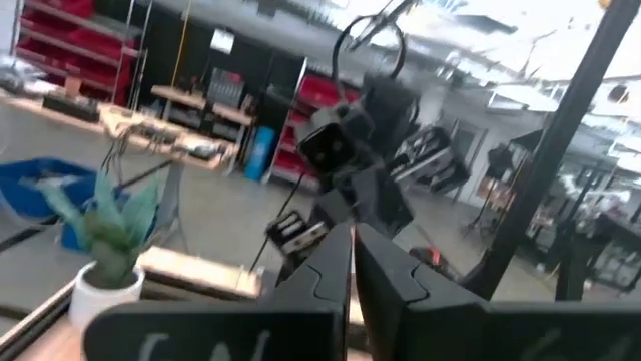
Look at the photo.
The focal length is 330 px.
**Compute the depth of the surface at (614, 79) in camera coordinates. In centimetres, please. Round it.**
It's 334 centimetres away.

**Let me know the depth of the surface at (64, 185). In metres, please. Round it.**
2.24 metres.

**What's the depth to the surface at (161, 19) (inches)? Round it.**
The camera is 172 inches from the surface at (161, 19).

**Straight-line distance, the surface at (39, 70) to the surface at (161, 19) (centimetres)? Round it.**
Roughly 255 centimetres.

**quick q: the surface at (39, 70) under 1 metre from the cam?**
no

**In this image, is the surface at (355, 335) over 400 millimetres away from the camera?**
yes

